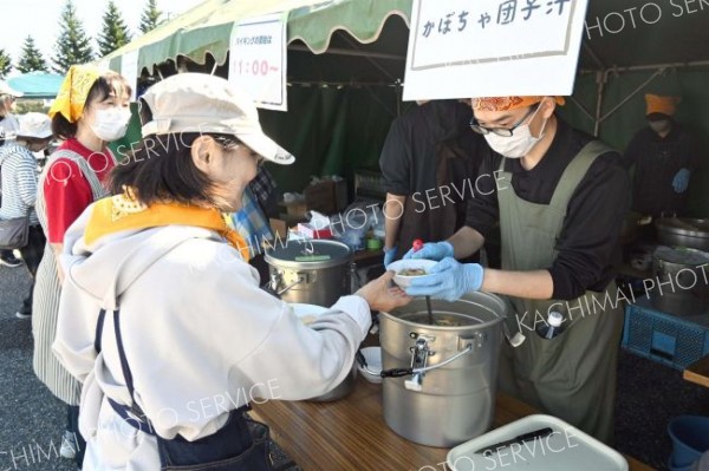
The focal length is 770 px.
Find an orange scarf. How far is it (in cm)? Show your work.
Position in the image: (156, 217)
Edges: (91, 214), (242, 237)
Size in the image = √((242 − 91)² + (237 − 214)²) = 153 px
True size ≈ 31.1 cm
Depth = focal length × true size ÷ size in the image = 770 × 31.1 ÷ 153 = 156.5 cm
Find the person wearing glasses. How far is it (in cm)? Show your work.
Position in the image: (546, 255)
Edges: (520, 97), (570, 423)
Size in the image = √((570 − 520)² + (423 − 97)²) = 330 px
True size ≈ 91.0 cm
Depth = focal length × true size ÷ size in the image = 770 × 91.0 ÷ 330 = 212.3 cm
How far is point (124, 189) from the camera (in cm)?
159.0
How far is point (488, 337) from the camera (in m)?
1.730
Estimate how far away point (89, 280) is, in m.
1.520
